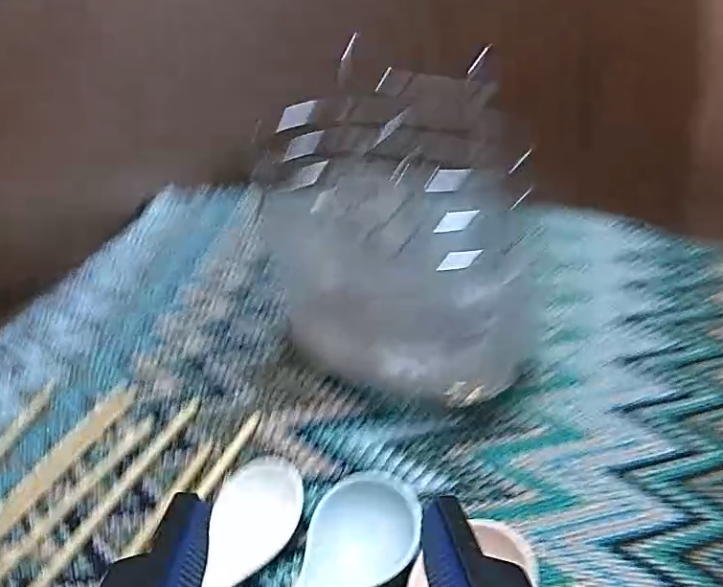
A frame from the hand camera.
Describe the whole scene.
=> A blurry clear glass container sits on a blue and teal patterned cloth, with a brown surface behind it. Along the bottom are several thin pale sticks and some spoon-like items in white, pale blue and pink. Two dark gripper fingers show at the bottom edge.
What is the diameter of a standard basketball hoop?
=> 18 inches (about 46 cm)
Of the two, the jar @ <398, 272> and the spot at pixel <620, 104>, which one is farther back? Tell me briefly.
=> The spot at pixel <620, 104>, it's more distant.
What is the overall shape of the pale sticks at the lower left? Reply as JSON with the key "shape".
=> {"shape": "long and thin"}
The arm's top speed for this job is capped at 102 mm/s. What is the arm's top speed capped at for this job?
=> The arm's top speed is capped at 102 mm/s.
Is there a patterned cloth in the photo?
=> Yes, there is.
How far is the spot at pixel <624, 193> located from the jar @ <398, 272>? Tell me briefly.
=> That's roughly 0.797 meters.
